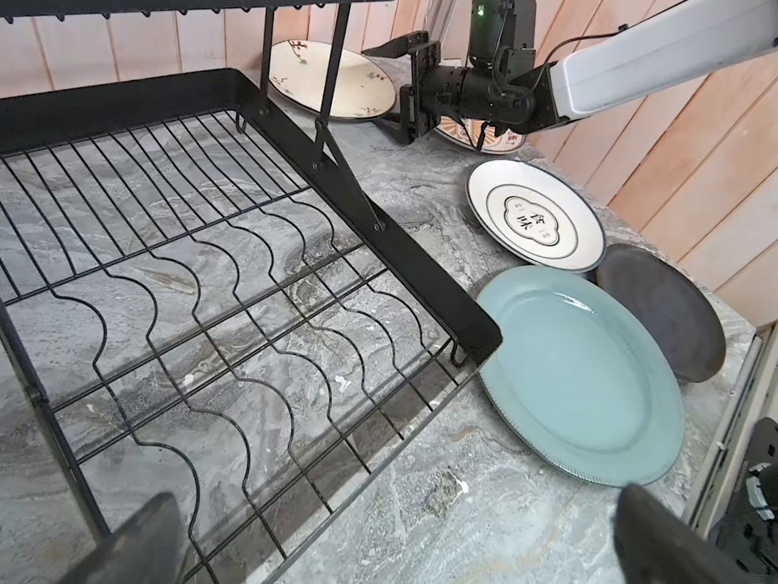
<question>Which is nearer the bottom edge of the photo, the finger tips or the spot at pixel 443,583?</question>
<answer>the spot at pixel 443,583</answer>
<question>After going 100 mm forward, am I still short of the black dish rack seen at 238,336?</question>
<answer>yes</answer>
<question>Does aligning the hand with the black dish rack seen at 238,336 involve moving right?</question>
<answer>no</answer>
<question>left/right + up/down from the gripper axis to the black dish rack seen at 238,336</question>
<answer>left 129 mm and down 128 mm</answer>
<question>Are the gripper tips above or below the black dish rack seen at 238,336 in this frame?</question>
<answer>below</answer>
